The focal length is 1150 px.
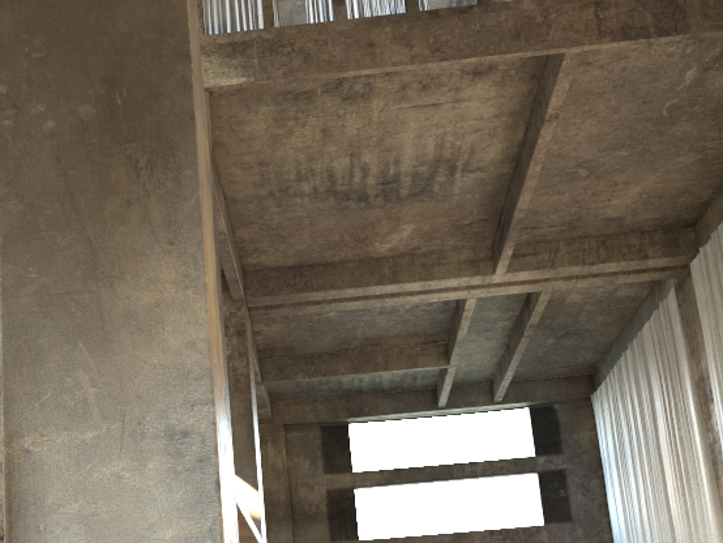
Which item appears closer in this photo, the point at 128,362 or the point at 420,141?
the point at 128,362

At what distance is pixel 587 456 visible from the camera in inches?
1163

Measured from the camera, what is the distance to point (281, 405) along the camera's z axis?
2967 cm

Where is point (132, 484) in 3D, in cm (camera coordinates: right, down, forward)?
(-113, 105, 554)

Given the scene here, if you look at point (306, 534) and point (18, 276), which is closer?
point (18, 276)

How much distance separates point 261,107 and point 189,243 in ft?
33.3

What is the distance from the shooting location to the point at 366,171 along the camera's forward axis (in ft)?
59.2

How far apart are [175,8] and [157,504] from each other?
2765 millimetres

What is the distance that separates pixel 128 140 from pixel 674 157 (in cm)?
1397

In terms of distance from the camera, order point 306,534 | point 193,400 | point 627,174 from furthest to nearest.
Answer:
point 306,534, point 627,174, point 193,400

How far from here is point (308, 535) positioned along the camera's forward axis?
2873 cm

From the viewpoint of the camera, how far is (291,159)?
685 inches

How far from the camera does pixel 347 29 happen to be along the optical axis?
14489mm

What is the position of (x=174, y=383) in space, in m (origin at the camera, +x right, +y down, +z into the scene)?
(-0.94, 0.56, 5.74)

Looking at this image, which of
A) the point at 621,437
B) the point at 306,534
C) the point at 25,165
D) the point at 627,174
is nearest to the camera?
the point at 25,165

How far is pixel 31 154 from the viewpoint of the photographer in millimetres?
6205

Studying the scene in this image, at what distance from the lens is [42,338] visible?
5822 millimetres

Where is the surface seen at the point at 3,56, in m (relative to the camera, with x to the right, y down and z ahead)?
(-1.98, -1.18, 6.42)

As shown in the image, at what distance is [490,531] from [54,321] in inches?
956

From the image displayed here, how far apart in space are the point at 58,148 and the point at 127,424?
160cm

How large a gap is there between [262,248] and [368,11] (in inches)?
248

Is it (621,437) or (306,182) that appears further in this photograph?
(621,437)

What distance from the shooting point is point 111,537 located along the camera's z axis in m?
5.44
